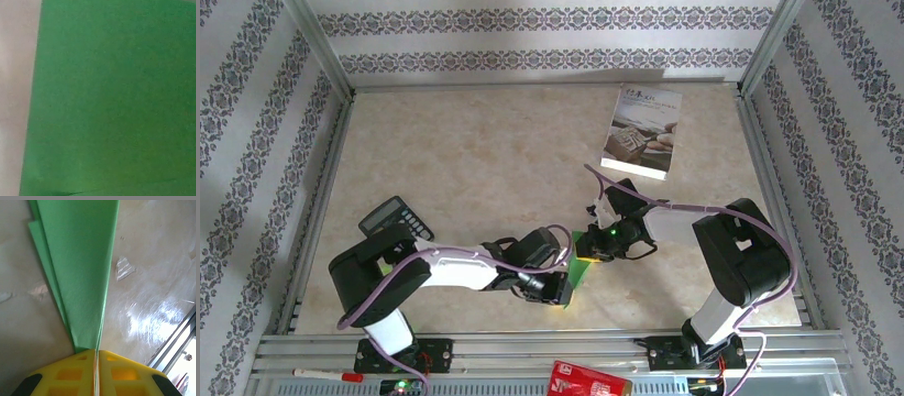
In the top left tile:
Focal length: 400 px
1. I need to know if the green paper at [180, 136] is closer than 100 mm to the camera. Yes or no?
yes
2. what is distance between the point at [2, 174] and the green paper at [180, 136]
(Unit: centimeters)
5.5 cm
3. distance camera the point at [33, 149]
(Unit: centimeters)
8.9 cm
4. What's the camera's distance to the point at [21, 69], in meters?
0.084 m
